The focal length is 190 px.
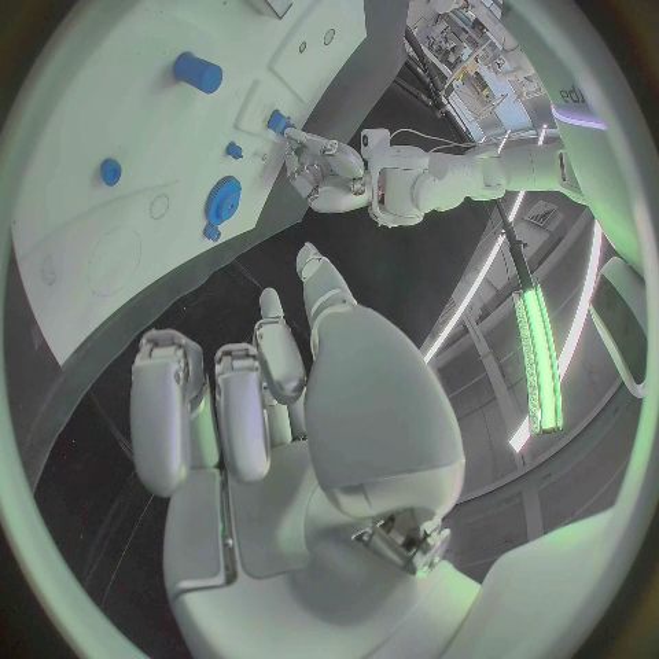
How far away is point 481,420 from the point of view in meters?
2.018

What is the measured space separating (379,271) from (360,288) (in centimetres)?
14.8

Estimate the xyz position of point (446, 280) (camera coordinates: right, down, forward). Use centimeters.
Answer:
(88.9, -27.7, 113.5)

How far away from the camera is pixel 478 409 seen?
6.968 ft

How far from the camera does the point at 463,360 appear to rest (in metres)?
2.447

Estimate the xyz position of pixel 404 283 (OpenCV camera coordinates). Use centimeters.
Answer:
(51.9, -23.2, 109.8)

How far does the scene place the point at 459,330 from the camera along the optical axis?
253.5 centimetres

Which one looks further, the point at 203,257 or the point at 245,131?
the point at 203,257

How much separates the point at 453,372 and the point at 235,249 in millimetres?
3235

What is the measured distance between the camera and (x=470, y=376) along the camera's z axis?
2321 millimetres

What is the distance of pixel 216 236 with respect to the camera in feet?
0.760

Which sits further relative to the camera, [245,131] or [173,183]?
[245,131]

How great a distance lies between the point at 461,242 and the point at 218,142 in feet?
4.917

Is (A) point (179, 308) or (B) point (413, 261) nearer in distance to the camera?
(A) point (179, 308)

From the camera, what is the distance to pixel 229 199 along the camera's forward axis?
0.209 metres

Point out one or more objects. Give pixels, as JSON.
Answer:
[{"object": "blue cylinder", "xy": [197, 70]}]

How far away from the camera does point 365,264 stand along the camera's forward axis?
102.9cm

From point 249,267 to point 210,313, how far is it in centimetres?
28.0
